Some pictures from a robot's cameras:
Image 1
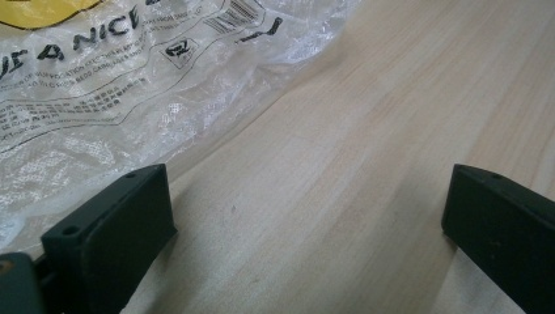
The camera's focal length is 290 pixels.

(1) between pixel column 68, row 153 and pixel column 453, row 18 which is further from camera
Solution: pixel column 453, row 18
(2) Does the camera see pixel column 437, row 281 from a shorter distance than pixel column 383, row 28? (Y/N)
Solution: Y
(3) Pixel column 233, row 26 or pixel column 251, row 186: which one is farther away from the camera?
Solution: pixel column 233, row 26
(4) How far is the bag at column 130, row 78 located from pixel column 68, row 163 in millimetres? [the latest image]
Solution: 46 millimeters
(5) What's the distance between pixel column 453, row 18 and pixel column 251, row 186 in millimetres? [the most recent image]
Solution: 136 millimeters
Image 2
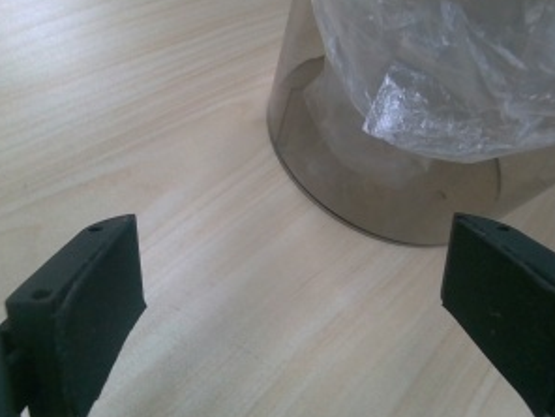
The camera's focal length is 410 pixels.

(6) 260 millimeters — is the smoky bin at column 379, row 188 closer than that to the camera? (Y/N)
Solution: Y
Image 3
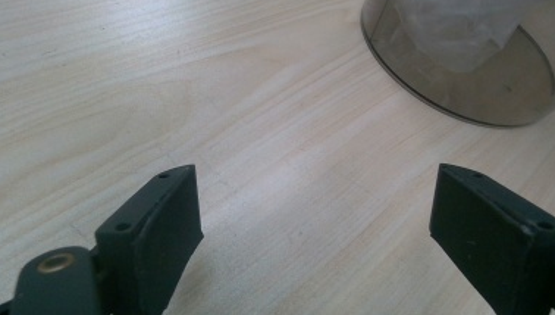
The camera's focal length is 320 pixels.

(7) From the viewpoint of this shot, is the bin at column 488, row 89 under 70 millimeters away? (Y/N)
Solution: N
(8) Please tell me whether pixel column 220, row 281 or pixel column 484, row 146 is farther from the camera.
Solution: pixel column 484, row 146
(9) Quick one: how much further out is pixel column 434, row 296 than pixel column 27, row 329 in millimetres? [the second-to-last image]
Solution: 130 millimeters
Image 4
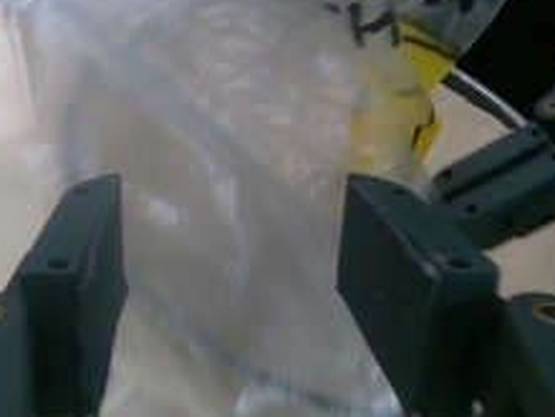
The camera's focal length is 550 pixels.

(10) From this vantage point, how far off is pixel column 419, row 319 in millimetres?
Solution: 81 millimeters
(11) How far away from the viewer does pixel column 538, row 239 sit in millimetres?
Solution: 430 millimeters
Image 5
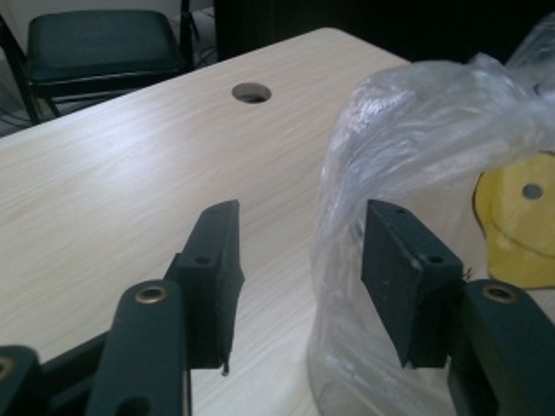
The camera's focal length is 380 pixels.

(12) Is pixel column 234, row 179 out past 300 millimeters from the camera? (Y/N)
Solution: Y
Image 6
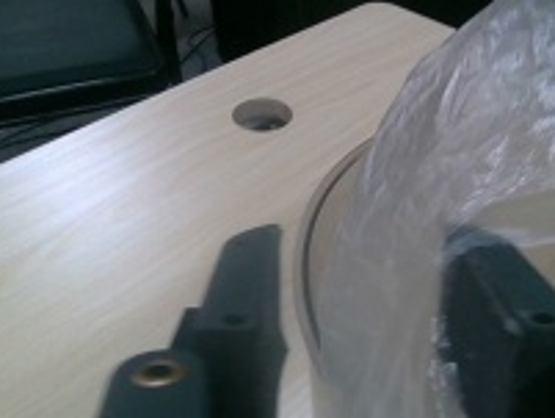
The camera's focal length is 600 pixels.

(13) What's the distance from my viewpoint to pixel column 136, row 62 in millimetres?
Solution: 1049 millimeters
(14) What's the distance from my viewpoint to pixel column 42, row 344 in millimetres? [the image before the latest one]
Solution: 239 millimeters
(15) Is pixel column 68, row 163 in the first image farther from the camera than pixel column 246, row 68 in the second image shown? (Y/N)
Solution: N
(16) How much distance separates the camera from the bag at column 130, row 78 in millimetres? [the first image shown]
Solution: 128 millimeters
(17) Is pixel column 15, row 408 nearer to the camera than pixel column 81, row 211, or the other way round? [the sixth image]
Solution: pixel column 15, row 408
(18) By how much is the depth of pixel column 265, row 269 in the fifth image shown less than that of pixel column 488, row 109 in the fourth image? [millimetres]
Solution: 242 millimeters
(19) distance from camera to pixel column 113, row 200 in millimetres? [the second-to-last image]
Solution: 328 millimeters
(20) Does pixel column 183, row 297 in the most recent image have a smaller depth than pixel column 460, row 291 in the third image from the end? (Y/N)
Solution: N
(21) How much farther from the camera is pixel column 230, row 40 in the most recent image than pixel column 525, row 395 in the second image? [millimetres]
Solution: 1550 millimeters
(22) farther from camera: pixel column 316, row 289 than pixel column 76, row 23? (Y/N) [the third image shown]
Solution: N
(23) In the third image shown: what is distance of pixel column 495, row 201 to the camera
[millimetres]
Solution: 72 millimeters
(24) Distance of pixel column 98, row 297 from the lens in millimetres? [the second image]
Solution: 73 millimeters
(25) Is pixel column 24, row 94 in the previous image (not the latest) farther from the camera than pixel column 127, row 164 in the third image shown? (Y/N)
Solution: Y
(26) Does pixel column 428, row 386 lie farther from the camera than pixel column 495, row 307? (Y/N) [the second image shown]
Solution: Y
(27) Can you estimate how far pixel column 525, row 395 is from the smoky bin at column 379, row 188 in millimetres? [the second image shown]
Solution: 106 millimeters
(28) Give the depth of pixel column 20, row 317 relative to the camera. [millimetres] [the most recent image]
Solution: 347 millimeters
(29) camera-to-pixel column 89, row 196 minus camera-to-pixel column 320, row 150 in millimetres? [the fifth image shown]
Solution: -77 millimeters
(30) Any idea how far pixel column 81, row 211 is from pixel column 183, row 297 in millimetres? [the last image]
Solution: 108 millimeters
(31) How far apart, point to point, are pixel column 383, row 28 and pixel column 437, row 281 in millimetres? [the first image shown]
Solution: 118 millimeters
